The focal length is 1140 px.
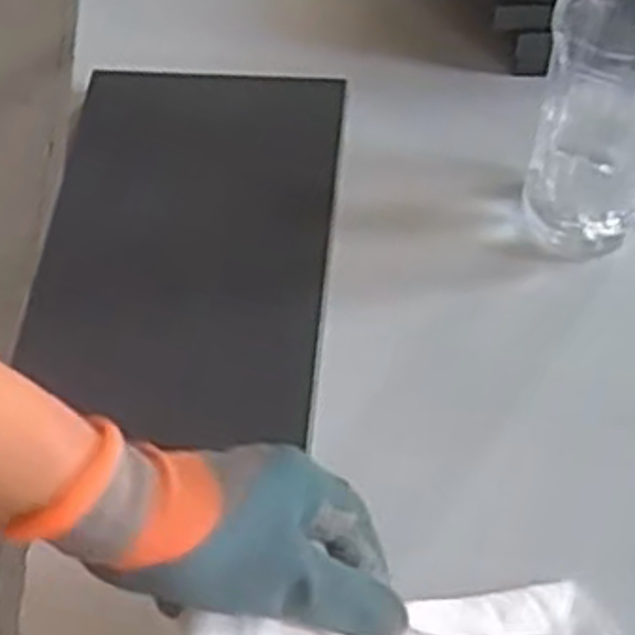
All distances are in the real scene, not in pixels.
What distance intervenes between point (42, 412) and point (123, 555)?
0.059m

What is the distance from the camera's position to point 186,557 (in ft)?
1.384

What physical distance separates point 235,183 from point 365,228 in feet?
0.261

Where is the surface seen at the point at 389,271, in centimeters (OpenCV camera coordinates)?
(4.0, -2.6, 63.2)

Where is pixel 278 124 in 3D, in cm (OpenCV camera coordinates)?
(-2.3, -11.4, 66.9)

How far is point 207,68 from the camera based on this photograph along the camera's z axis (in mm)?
721

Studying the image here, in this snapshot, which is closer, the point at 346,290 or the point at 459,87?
the point at 346,290

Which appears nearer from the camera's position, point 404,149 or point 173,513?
point 173,513

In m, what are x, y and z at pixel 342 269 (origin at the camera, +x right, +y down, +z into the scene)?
(0.014, -0.027, 0.632)

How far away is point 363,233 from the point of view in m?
0.648

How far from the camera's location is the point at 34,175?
1755mm

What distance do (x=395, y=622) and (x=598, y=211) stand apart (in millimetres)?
270

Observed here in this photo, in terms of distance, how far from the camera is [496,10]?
2.196 feet

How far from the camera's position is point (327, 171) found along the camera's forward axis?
62.8 centimetres

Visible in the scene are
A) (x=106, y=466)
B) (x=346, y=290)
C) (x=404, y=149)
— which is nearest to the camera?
(x=106, y=466)

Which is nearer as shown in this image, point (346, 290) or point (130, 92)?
point (346, 290)

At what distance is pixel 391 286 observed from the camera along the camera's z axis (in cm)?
62.8

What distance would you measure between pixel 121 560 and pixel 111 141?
0.318m

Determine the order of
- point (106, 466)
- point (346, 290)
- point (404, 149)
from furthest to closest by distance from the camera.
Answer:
1. point (404, 149)
2. point (346, 290)
3. point (106, 466)

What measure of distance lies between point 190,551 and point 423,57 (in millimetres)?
412

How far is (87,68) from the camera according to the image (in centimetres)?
70.3

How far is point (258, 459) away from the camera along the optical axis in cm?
45.4

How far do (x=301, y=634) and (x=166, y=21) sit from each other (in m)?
0.434
